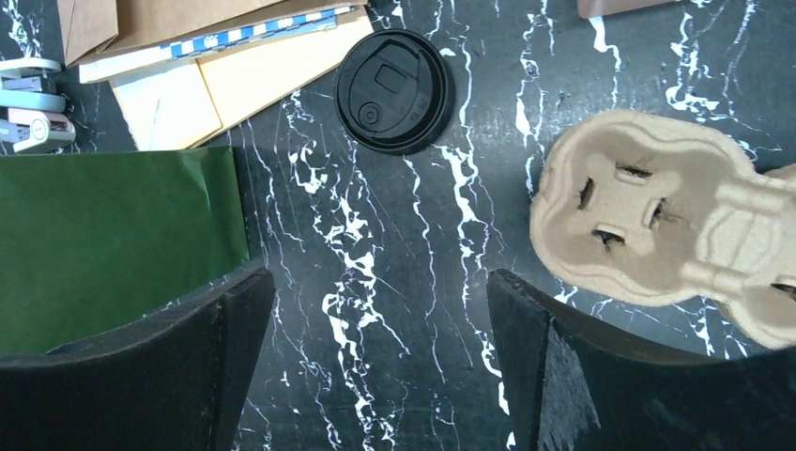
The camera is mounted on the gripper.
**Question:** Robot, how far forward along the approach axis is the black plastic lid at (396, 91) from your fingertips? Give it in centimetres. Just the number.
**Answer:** 17.8

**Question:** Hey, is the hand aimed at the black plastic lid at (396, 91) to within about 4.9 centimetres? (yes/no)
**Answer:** yes

